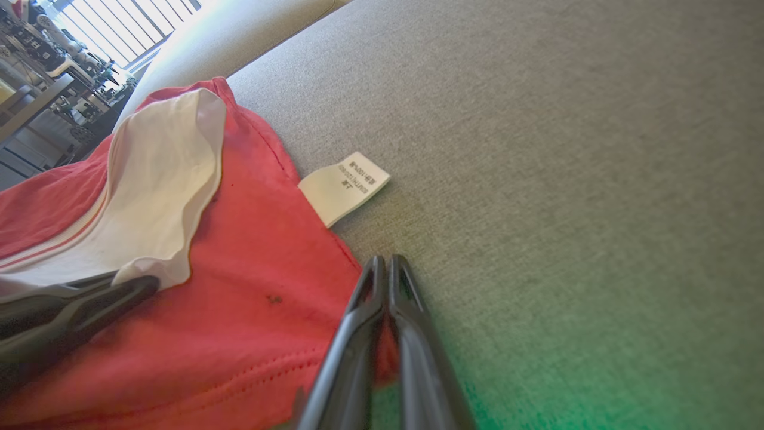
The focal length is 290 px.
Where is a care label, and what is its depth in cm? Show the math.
Position in the image: (343, 186)
Edges: (312, 206), (372, 162)
Span in the image = √((372 - 312)² + (206 - 162)²) = 74 px
Actual span ≈ 3.0 cm
Depth = focal length · actual span / span in the image = 290 · 3.0 / 74 = 11.8 cm
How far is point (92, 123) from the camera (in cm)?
218.0
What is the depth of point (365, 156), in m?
0.127
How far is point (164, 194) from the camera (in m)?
0.151
